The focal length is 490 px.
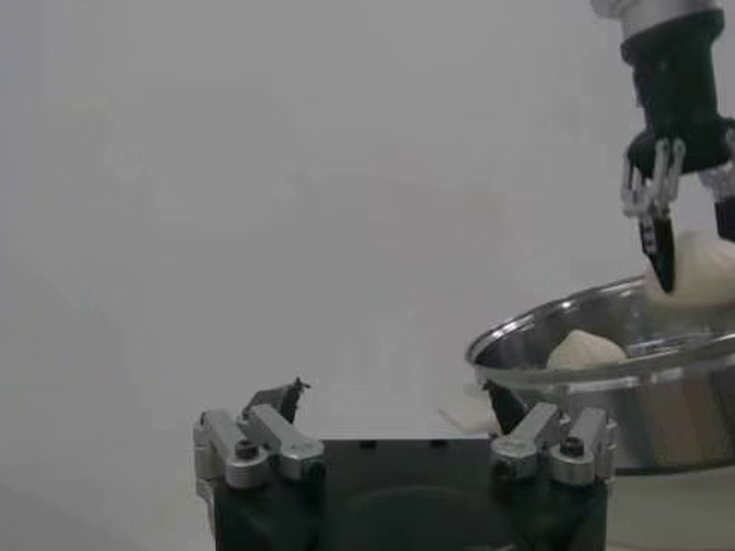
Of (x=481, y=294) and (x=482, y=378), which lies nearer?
(x=482, y=378)

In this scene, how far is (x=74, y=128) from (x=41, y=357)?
307mm

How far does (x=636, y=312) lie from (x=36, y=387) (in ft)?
2.443

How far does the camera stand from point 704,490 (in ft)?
0.968

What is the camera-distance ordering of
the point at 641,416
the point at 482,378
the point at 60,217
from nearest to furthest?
the point at 641,416 < the point at 482,378 < the point at 60,217

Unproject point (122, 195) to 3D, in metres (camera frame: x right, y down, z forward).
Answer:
(-0.330, -0.108, 0.661)

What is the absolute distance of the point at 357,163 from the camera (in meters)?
0.699

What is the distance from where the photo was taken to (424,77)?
711 millimetres

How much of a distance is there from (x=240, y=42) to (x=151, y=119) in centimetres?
16.0

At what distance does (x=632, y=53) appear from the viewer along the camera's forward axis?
34.8 centimetres

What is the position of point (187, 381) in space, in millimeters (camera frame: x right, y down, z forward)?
(-246, 144, 673)

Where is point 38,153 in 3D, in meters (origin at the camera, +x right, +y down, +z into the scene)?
(-0.436, -0.161, 0.647)

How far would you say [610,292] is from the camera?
1.735 ft

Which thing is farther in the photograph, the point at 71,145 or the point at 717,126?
the point at 71,145

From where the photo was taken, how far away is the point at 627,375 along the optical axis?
30.5 cm

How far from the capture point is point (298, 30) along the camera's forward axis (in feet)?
2.260

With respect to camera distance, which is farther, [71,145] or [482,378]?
[71,145]

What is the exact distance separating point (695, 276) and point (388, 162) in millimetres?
440

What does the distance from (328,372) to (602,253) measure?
445 mm

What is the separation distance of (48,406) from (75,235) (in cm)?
23.0

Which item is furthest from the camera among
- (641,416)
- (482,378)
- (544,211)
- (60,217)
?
(544,211)

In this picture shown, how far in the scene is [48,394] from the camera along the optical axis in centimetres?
65.2

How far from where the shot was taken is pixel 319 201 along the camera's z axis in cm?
69.3
